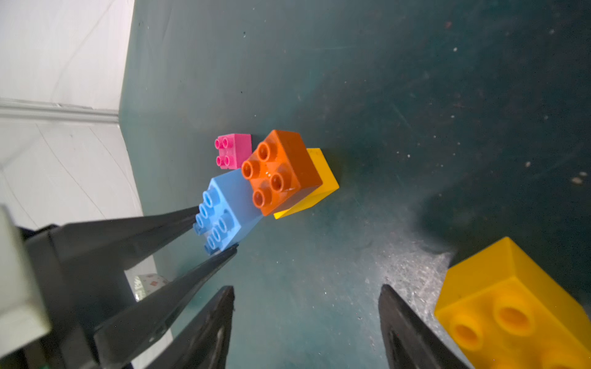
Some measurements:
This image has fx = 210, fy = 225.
If tape were laid horizontally from the left edge of the picture, which would it reach only using more tape, the pink brick at x=235, y=145 or the yellow lego brick at x=514, y=320?
The yellow lego brick

Would moving the pink brick at x=235, y=145 a bit to the left, as the camera sees it, bring it sideways closer to the yellow lego brick at x=514, y=320?
No

